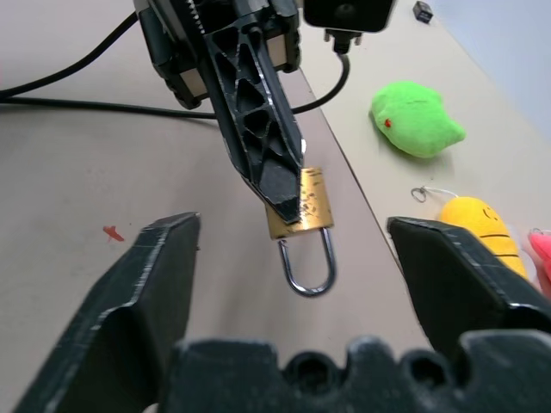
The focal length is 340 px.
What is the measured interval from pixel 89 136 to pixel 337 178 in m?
0.210

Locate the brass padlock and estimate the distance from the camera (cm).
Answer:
(300, 202), 11.9 cm

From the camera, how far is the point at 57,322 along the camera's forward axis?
18.2cm

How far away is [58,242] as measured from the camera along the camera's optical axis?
20.5 cm

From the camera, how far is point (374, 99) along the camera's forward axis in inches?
15.10

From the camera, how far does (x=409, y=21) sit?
1.979 feet

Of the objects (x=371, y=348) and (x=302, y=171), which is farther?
(x=302, y=171)

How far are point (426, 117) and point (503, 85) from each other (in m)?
0.318

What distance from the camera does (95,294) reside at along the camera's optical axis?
6.1 centimetres

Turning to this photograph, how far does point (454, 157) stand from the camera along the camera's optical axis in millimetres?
400

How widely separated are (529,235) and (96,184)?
39.5 centimetres

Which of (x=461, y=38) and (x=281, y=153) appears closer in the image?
(x=281, y=153)

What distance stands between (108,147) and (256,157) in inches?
7.16

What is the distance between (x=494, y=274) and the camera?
6.5cm

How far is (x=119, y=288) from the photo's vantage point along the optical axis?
6.2cm

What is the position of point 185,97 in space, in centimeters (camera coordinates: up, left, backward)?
(4.9, 4.0, -15.6)

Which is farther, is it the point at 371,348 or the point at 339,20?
the point at 339,20

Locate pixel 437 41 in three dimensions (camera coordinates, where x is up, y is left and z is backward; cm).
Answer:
(28.6, -28.9, -59.2)
